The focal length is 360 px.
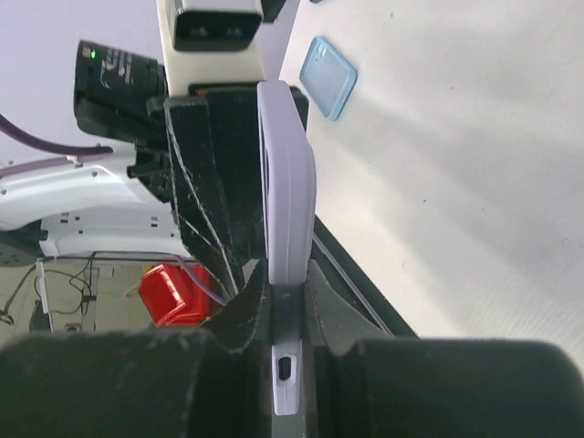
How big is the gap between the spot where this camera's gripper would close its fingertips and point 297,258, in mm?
46

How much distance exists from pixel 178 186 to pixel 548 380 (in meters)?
0.207

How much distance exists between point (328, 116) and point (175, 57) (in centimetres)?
32.9

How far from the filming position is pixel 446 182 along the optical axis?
1.057 feet

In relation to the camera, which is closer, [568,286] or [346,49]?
[568,286]

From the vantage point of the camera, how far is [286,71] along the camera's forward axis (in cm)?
65.8

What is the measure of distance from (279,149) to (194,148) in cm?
11.1

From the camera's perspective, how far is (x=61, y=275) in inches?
29.85

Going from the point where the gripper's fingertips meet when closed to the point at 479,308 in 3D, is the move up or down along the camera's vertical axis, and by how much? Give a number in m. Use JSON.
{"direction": "down", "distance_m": 0.051}

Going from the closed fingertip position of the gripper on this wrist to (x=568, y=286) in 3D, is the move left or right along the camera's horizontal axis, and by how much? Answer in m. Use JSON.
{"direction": "right", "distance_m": 0.182}

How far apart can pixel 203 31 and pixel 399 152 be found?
25.8 centimetres

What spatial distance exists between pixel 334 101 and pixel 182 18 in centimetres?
34.7

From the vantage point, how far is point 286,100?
114mm

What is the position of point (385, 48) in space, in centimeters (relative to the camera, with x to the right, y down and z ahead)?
(10.8, -20.4, 41.2)

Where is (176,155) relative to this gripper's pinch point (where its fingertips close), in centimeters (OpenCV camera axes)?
(-6.3, -5.5, 4.7)

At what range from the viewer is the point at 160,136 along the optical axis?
0.284 meters

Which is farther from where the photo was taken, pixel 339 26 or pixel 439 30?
pixel 339 26

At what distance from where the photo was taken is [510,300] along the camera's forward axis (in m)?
0.263

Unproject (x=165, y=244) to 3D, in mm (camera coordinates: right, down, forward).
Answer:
(-173, 28, 484)

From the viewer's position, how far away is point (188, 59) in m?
0.190

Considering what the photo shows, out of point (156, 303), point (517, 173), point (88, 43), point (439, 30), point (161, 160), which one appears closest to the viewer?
point (88, 43)

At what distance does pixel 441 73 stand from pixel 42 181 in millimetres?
392

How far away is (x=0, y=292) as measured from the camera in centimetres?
93.2

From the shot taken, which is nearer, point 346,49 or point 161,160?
point 161,160

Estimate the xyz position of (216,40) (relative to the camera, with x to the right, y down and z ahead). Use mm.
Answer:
(-40, -96, 186)

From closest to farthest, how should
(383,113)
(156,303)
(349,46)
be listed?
(383,113), (349,46), (156,303)

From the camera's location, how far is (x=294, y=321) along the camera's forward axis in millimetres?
113
